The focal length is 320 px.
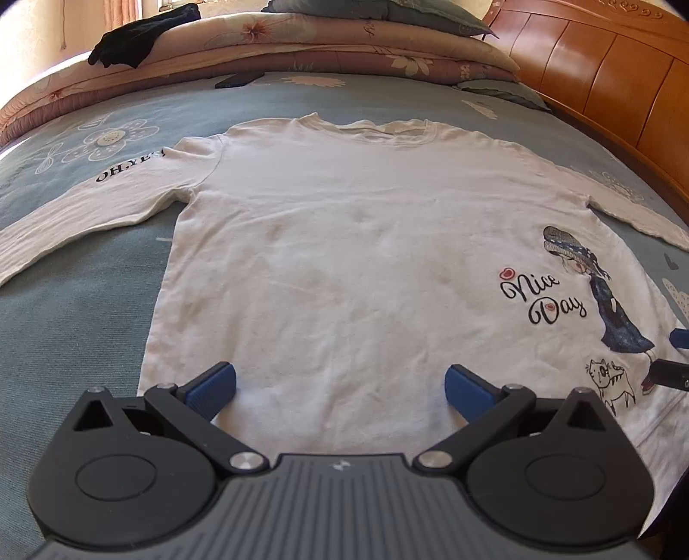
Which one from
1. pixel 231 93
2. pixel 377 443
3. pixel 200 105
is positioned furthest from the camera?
pixel 231 93

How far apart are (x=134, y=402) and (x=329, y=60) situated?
97.8cm

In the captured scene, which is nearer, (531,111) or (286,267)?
(286,267)

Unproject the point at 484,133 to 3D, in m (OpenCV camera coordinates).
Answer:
(0.248, -0.273, 0.470)

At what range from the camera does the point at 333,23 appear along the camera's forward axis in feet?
2.23

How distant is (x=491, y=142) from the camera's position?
42.7cm

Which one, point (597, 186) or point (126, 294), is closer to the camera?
point (126, 294)

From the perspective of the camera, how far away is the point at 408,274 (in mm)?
208

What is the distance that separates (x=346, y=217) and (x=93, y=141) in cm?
47.7

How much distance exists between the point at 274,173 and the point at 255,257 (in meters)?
0.12

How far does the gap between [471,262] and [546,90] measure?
124.3 cm

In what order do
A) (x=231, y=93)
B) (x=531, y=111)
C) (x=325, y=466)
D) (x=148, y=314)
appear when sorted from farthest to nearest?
1. (x=531, y=111)
2. (x=231, y=93)
3. (x=148, y=314)
4. (x=325, y=466)

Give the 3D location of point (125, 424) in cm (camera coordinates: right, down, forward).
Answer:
(-5.5, 3.4, 6.3)

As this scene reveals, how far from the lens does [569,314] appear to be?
0.19 metres

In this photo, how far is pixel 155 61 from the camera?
0.62 metres

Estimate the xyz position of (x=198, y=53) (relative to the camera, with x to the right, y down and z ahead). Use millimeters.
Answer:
(-398, -664, 650)

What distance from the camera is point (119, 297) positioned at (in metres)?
0.17

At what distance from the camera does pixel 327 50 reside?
74.0cm

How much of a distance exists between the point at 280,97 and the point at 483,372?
0.56 meters

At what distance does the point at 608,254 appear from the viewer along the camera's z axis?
260 mm

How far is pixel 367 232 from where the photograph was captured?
233mm

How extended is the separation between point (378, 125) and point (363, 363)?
1.262 ft

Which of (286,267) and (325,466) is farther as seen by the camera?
(286,267)
